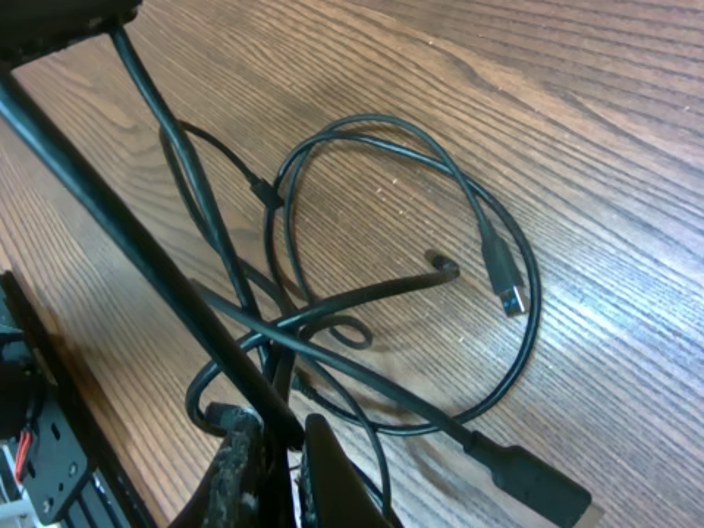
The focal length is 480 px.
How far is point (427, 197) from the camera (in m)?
0.271
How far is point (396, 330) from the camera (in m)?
0.267
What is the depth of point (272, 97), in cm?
34.6
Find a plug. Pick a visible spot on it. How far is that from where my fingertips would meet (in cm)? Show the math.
Where the fingertips would meet: pixel (295, 436), depth ≈ 9.5 cm
Plug: pixel (537, 484), depth ≈ 21.6 cm
Ahead = object depth − fingertip depth = 21.6 − 9.5 = 12.1 cm
Right of the fingertips ≈ 11.1 cm
Down from the fingertips ≈ 6.8 cm
Total distance = √(ahead² + right² + down²) = √(12.1² + 11.1² + 6.8²) = 17.8 cm
